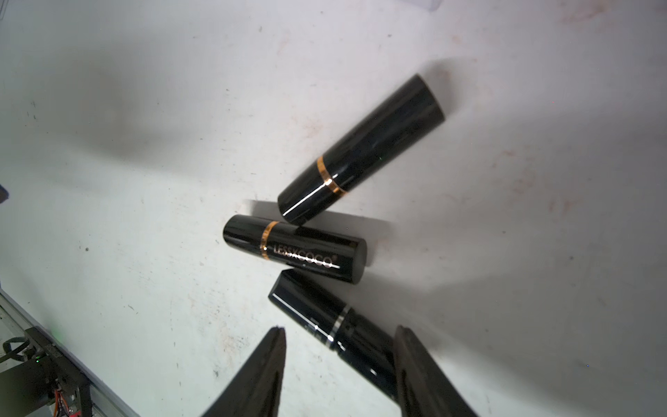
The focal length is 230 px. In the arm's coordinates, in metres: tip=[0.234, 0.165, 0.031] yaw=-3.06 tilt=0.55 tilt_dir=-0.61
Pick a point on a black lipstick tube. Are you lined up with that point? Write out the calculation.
Black lipstick tube: pixel (408, 115)
Going straight down, the gripper lands at: (347, 325)
Gap right in the picture ≈ 0.023 m
Gap up in the picture ≈ 0.082 m
Picture right, in the arm's axes = (cos(yaw), sin(yaw)) = (cos(-3.06), sin(-3.06)) = (-0.997, -0.082)
Picture up, in the arm's axes = (-sin(yaw), cos(yaw)) = (0.082, -0.997)
Move = gap right × picture right + gap up × picture up = 0.023 × (-0.997, -0.082) + 0.082 × (0.082, -0.997) = (-0.016, -0.084) m
Goal = tip + move = (0.234, 0.165) + (-0.016, -0.084) = (0.218, 0.081) m
Length of the move = √((-0.016)² + (-0.084)²) = 0.086 m
Lined up (within 0.02 m)? 0.086 ≥ 0.02, so no
